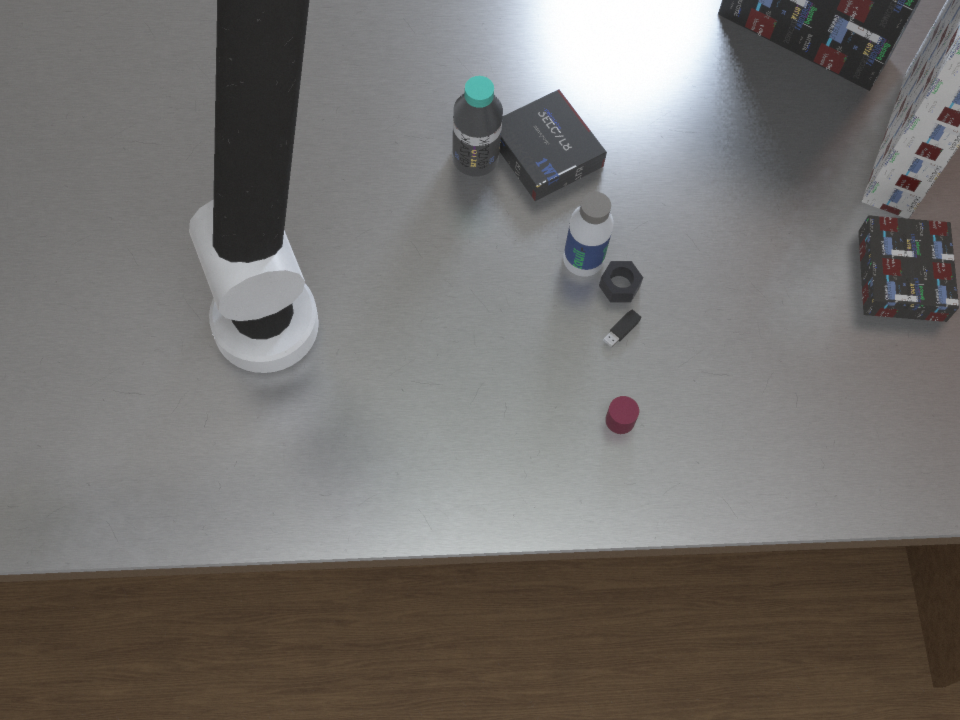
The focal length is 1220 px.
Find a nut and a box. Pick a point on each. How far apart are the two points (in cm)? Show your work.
Nut: at (625, 272), depth ≈ 128.8 cm
Box: at (908, 268), depth ≈ 127.5 cm
Offset in the image plane ≈ 29.4 cm
Depth offset = 128.8 - 127.5 = 1.3 cm
Distance = sqrt(offset in the image plane^2 + depth offset^2) = sqrt(29.4^2 + 1.3^2) = 29.4 cm
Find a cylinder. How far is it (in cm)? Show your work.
Position in the image: (622, 415)
Opposite edges: (615, 432), (629, 397)
Size in the image = sqrt((629 - 615)^2 + (432 - 397)^2) = 38 px
True size ≈ 3.8 cm
Depth = focal length * true size / size in the image = 1220 * 3.8 / 38 = 122.0 cm
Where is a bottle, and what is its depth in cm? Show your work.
Position in the image: (477, 128)
Opposite edges: (453, 125), (501, 127)
Size in the image = sqrt((501 - 453)^2 + (127 - 125)^2) = 48 px
True size ≈ 5.0 cm
Depth = focal length * true size / size in the image = 1220 * 5.0 / 48 = 127.1 cm
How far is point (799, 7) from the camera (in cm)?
136.7
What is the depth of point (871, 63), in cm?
137.3
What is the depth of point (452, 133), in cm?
136.5
